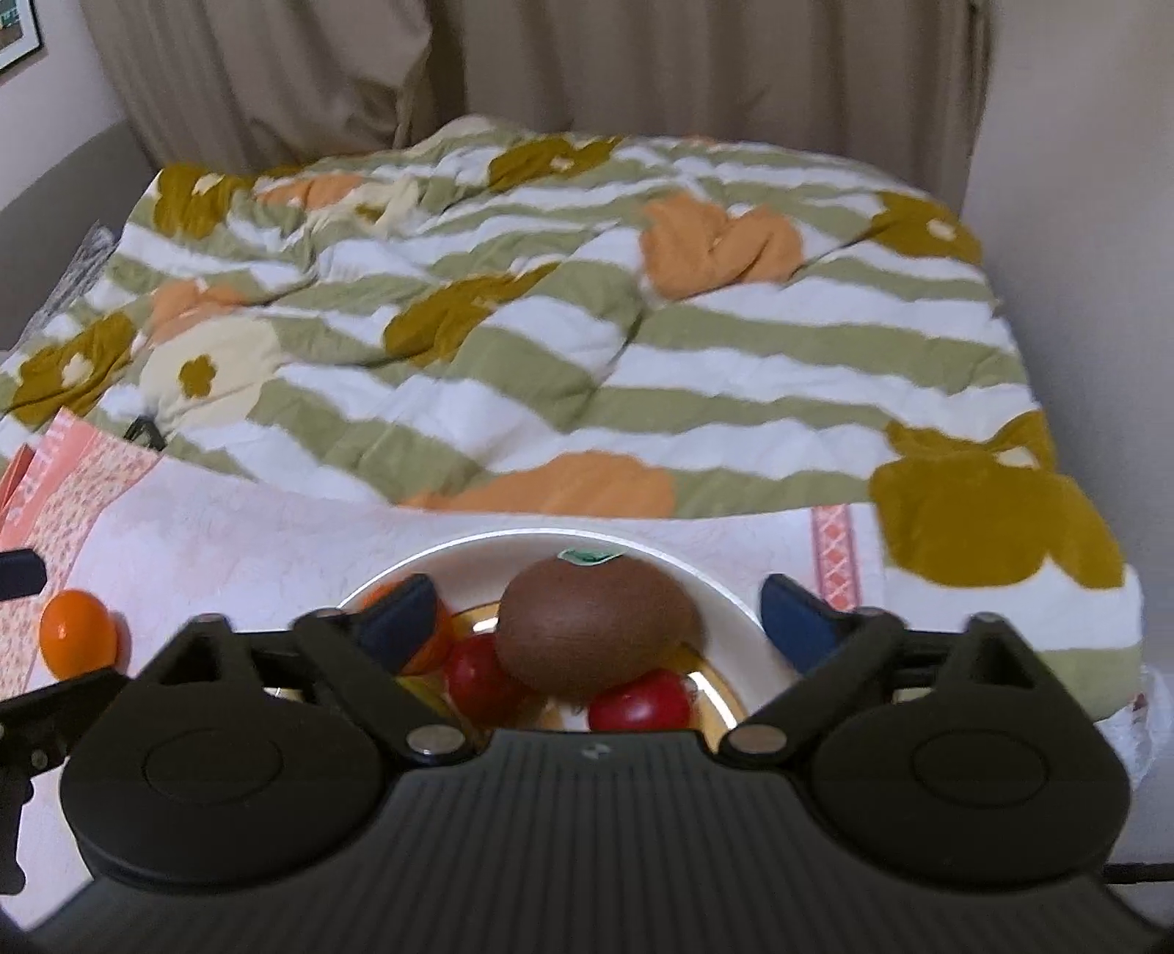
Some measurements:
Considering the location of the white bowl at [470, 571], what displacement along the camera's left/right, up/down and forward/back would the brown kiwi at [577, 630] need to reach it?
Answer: 41 mm left, then 8 mm up, then 42 mm forward
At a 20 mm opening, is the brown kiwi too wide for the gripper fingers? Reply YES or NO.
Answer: YES
